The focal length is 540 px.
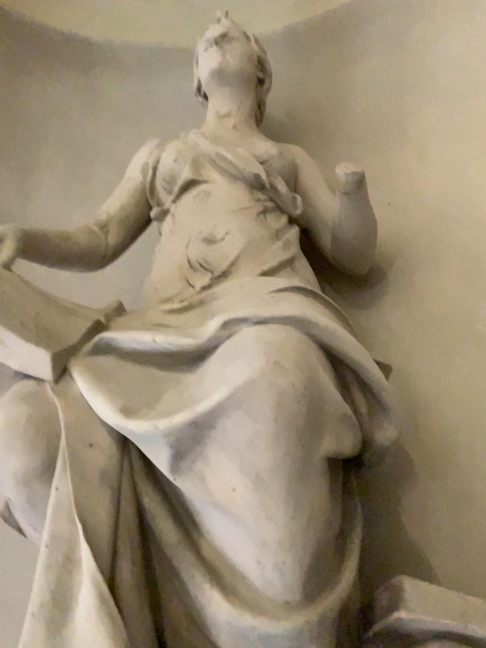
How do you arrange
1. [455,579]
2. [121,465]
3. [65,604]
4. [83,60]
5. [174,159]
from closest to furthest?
[65,604] < [121,465] < [455,579] < [174,159] < [83,60]

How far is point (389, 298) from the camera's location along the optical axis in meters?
2.39

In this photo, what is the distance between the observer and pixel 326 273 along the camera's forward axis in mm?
2488

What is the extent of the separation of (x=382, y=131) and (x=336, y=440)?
1955 millimetres

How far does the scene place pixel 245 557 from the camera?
3.81 ft

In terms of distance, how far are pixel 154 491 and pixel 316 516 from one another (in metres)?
0.38

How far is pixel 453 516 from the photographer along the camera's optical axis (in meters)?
1.97

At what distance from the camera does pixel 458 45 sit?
257 cm

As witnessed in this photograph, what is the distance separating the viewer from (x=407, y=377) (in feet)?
7.29

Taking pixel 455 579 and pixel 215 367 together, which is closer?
pixel 215 367

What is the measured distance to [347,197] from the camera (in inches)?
80.7

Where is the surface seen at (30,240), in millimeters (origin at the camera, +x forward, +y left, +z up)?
(1895, 747, 286)

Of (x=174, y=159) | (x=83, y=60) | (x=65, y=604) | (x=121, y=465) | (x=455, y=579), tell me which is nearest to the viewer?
(x=65, y=604)

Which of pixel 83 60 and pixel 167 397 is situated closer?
pixel 167 397

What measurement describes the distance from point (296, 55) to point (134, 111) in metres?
1.02

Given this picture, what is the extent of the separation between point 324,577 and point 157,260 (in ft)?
4.14

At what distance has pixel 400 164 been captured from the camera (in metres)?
2.58

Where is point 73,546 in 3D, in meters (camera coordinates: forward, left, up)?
(1.17, 0.37, -0.48)

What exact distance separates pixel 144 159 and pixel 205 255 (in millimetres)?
726

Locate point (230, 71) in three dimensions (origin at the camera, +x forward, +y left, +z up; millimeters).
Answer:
(2430, 61, 1127)

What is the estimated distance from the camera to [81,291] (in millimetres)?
2725

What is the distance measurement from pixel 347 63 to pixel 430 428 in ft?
6.74
